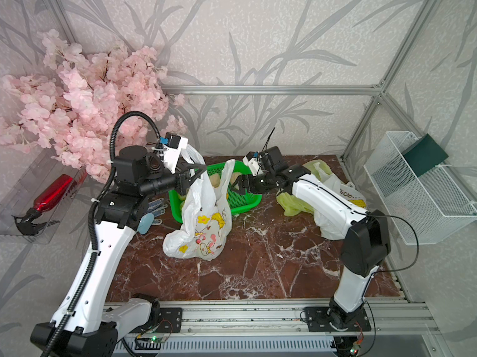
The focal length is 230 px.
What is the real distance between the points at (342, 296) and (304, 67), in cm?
81.7
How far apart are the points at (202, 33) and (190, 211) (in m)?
0.637
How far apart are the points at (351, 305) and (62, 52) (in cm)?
106.1
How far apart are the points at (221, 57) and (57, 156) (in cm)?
65.3
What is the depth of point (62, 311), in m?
0.376
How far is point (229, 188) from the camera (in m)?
0.871
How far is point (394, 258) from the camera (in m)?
0.922
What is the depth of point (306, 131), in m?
1.164
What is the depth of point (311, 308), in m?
0.768
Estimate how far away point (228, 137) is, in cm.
118.7
